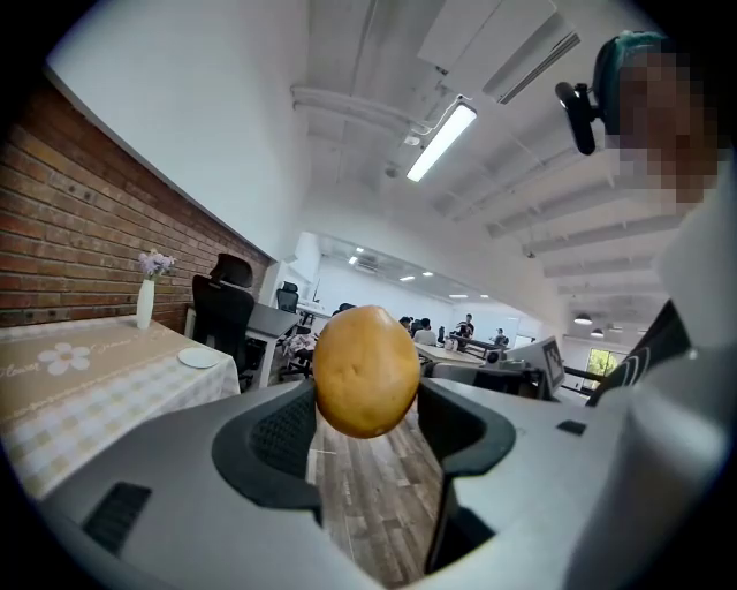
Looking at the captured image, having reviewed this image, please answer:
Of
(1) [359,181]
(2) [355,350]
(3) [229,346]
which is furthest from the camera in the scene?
(1) [359,181]

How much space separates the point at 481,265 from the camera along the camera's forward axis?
144.98 inches

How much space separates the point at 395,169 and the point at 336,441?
3126mm

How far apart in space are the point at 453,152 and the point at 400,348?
2.840 metres

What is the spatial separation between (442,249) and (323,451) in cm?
375.9

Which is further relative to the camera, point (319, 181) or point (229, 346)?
point (319, 181)

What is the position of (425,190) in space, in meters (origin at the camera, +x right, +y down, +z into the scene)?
(1.072, -1.927, 2.850)

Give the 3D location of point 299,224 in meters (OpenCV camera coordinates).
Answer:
(-1.184, -1.246, 2.827)

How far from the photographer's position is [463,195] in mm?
2667

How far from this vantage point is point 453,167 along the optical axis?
6.867ft

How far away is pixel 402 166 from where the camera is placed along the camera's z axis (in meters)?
2.116

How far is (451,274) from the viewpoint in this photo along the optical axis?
11.514ft

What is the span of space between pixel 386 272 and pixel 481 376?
206.93 inches

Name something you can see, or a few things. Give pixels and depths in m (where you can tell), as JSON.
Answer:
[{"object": "plate", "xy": [197, 360]}, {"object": "food", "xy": [366, 372], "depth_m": 0.078}]

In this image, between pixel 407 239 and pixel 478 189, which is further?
pixel 407 239

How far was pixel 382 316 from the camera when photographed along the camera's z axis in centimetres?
9.4

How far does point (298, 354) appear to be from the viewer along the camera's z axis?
1828 mm

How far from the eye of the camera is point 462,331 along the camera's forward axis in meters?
4.221
